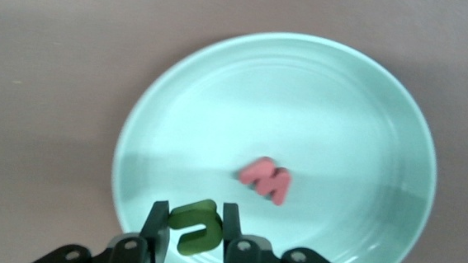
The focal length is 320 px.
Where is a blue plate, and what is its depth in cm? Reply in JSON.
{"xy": [303, 100], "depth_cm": 20.3}
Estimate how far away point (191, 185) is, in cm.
22.2
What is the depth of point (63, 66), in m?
0.207
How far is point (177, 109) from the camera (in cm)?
20.4
